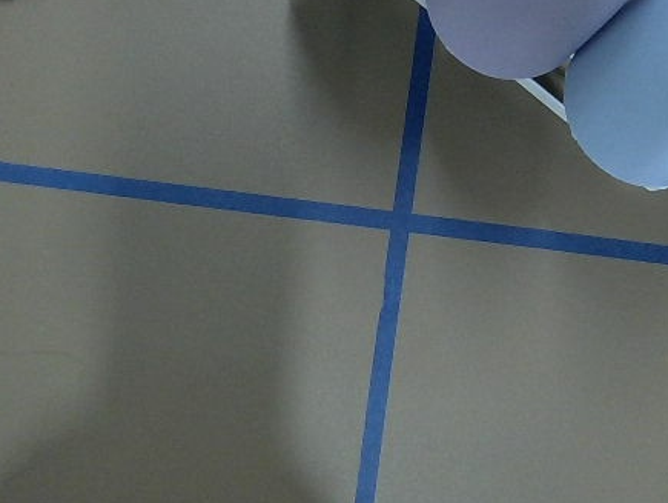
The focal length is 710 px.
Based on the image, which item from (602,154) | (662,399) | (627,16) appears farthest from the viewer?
(662,399)

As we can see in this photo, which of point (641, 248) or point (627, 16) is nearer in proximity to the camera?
point (627, 16)

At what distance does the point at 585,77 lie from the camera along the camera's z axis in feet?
0.932

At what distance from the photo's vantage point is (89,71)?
377 mm

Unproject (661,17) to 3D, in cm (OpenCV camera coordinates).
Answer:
(11.1, -7.9, 23.2)

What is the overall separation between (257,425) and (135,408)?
0.207 ft

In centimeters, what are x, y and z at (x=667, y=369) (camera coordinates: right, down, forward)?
(17.4, 6.2, 36.1)

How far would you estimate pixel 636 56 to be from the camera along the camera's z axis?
247 millimetres

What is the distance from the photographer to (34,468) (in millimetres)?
380

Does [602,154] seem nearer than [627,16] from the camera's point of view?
No

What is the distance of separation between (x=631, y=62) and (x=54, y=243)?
11.44 inches

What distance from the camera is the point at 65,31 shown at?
14.88 inches

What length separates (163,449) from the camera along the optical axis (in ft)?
1.233

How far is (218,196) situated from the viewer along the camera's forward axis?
374mm

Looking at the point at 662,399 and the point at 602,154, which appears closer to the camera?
the point at 602,154

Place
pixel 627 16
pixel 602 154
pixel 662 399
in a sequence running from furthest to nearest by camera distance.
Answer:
pixel 662 399 → pixel 602 154 → pixel 627 16

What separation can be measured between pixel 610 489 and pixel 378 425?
4.93 inches

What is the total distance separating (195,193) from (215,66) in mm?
67

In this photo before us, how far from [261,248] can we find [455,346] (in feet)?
0.371

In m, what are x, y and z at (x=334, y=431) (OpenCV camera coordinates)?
(0.000, 0.093, 0.371)

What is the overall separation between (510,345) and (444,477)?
0.251 feet

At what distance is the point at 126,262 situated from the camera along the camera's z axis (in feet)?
1.236

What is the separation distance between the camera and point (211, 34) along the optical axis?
37.4 centimetres
